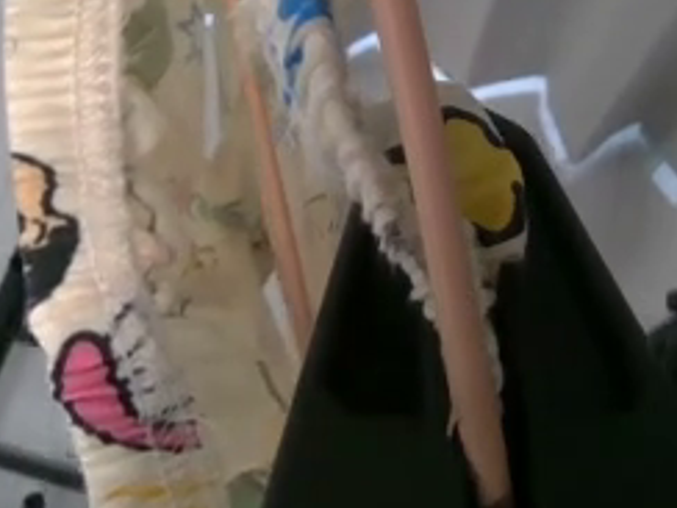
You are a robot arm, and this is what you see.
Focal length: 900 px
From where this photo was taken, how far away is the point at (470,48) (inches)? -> That's 46.5 inches.
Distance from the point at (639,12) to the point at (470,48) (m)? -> Close to 0.246 metres.
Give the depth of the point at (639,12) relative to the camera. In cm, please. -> The camera is 100.6 centimetres from the point at (639,12).
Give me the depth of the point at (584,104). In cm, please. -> Around 118.6 centimetres.
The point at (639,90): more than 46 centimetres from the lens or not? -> yep
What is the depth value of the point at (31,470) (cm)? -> About 106.7 centimetres.
